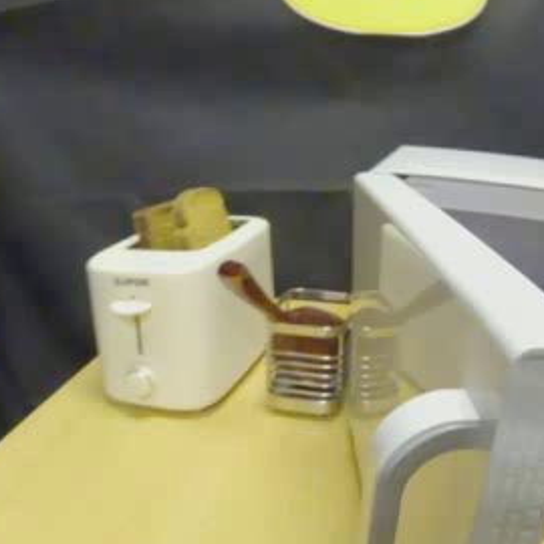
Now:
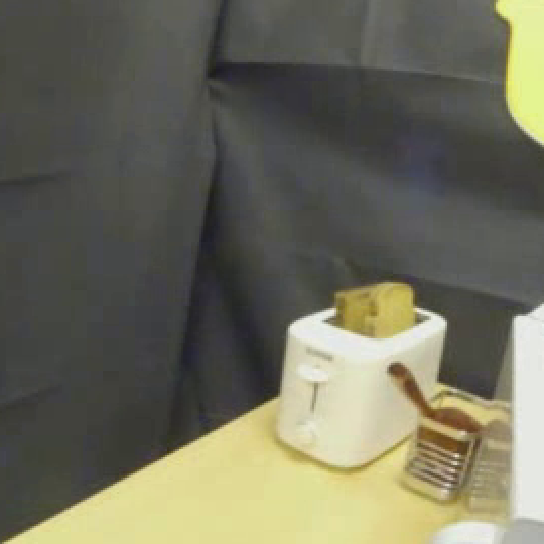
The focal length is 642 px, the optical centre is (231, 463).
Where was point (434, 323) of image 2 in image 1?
[254, 224]
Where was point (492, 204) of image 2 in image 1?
[284, 100]
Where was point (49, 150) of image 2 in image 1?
out of view
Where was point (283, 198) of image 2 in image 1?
[48, 146]
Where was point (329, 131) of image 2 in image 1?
[84, 63]
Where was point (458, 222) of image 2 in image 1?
[248, 126]
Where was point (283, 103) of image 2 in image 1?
[28, 46]
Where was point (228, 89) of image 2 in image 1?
out of view
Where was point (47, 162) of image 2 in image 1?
out of view
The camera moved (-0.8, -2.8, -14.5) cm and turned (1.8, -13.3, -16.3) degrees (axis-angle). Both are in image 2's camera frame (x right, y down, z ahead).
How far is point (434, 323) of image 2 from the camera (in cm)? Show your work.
Same point in image 1: (254, 224)
Lens distortion: too large to triangulate
Depth: about 80.9 cm
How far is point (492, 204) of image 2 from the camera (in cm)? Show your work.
Same point in image 1: (284, 100)
Lens distortion: too large to triangulate
Depth: about 88.0 cm
